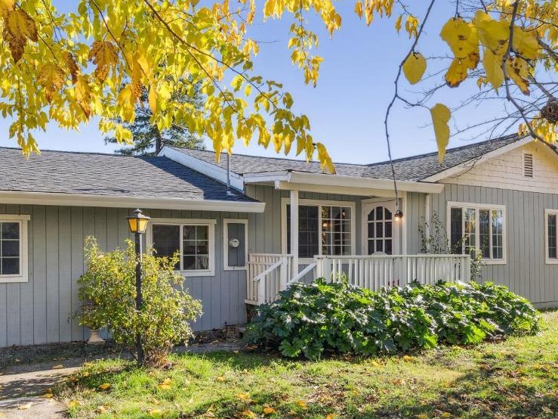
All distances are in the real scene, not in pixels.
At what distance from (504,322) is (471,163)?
13.9 ft

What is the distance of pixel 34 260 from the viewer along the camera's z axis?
793cm

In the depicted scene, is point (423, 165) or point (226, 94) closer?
point (226, 94)

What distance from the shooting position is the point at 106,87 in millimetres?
4590

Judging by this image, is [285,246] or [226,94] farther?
[285,246]

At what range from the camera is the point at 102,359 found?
6.61 m

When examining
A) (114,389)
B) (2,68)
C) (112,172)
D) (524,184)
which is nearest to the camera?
(2,68)

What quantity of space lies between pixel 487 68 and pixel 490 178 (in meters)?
12.9

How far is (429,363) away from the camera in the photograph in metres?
6.98

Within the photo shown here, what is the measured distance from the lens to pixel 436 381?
19.6ft

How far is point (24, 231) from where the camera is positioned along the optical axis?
788cm

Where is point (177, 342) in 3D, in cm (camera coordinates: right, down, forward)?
(-155, 202, 745)

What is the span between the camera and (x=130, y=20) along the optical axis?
12.7 feet

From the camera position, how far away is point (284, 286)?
9362mm

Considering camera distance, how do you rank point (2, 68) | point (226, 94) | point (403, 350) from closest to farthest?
point (226, 94)
point (2, 68)
point (403, 350)

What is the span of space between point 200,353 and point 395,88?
244 inches

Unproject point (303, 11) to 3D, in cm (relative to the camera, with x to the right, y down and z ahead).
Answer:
(18, -166, 463)

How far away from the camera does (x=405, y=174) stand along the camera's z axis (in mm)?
13500

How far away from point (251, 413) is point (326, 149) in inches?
112

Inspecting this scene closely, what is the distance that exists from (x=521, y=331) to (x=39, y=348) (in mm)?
8301

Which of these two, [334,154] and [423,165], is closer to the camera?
[334,154]

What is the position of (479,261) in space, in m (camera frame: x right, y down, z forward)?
(4.56, 1.26, 12.41)

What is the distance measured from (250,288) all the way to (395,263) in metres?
2.89
